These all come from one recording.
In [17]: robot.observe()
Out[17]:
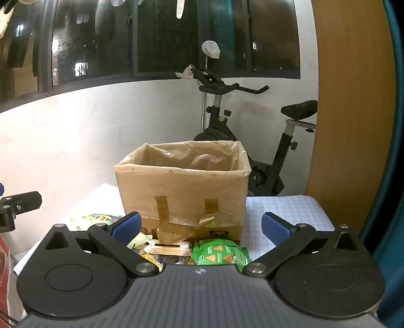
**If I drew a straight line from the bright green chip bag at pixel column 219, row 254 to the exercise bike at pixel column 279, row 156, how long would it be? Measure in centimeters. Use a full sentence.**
In the real scene, the bright green chip bag at pixel column 219, row 254 and the exercise bike at pixel column 279, row 156 are separated by 91.0 cm, point to point.

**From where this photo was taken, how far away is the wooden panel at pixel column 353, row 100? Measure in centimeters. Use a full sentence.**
The camera depth at the wooden panel at pixel column 353, row 100 is 47.3 cm.

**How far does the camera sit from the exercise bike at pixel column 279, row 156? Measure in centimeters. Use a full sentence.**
In camera coordinates, the exercise bike at pixel column 279, row 156 has a depth of 110.0 cm.

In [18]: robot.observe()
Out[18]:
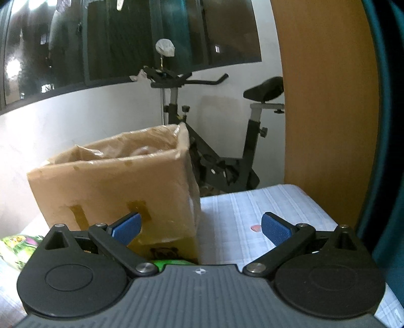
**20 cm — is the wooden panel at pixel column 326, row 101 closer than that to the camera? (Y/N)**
N

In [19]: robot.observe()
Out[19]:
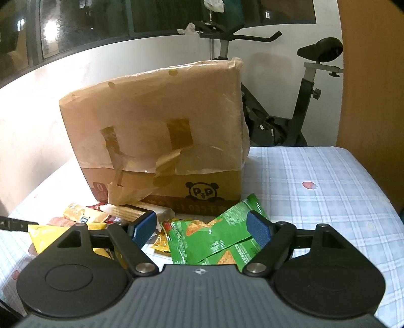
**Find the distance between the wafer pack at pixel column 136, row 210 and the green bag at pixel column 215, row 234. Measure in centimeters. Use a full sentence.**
Between the wafer pack at pixel column 136, row 210 and the green bag at pixel column 215, row 234, the distance is 13.8 cm.

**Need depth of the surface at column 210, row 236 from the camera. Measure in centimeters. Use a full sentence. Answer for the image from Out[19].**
Looking through the camera, the surface at column 210, row 236 is about 18.8 cm away.

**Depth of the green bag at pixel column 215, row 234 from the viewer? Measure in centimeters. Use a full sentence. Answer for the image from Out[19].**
The estimated depth of the green bag at pixel column 215, row 234 from the camera is 18.9 cm.

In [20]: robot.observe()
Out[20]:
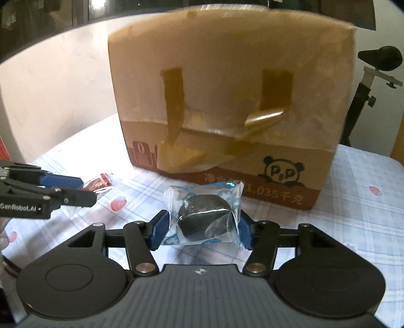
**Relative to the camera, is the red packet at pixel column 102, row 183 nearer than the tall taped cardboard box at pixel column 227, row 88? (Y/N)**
N

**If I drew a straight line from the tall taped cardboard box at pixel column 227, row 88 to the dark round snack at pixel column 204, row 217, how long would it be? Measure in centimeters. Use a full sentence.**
The direct distance between the tall taped cardboard box at pixel column 227, row 88 and the dark round snack at pixel column 204, row 217 works out to 12.3 cm.

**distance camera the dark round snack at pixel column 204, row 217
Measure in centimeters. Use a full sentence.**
Seen from the camera, the dark round snack at pixel column 204, row 217 lies at a depth of 13.1 cm.

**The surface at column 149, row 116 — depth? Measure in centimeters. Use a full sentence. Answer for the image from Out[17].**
The surface at column 149, row 116 sits 143.7 cm from the camera.

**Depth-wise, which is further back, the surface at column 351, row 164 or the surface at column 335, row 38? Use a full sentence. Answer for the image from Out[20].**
Comparing the surface at column 335, row 38 and the surface at column 351, row 164, the more distant object is the surface at column 351, row 164.

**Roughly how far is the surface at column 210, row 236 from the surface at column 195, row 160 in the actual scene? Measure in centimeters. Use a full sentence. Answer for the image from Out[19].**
The direct distance between the surface at column 210, row 236 and the surface at column 195, row 160 works out to 9.9 cm.

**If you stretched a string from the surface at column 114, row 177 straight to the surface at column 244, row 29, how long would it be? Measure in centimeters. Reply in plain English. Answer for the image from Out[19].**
Straight-line distance, the surface at column 114, row 177 to the surface at column 244, row 29: 141.4 cm.

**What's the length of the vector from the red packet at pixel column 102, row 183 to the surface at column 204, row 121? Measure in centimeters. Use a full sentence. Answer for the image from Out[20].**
A string stretched from the red packet at pixel column 102, row 183 to the surface at column 204, row 121 would measure 14.8 cm.

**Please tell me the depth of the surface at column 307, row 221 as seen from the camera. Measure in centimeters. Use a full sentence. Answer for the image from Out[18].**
The estimated depth of the surface at column 307, row 221 from the camera is 37.9 cm.

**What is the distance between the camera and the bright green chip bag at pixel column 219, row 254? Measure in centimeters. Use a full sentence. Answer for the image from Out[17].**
From the lens, the bright green chip bag at pixel column 219, row 254 is about 34.7 cm away.

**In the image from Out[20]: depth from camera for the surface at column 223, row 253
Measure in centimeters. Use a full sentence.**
The distance from the camera to the surface at column 223, row 253 comes out to 17.5 cm.

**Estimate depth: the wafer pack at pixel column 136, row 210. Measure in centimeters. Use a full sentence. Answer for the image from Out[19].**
Relative to the camera, the wafer pack at pixel column 136, row 210 sits at a depth of 27.1 cm.

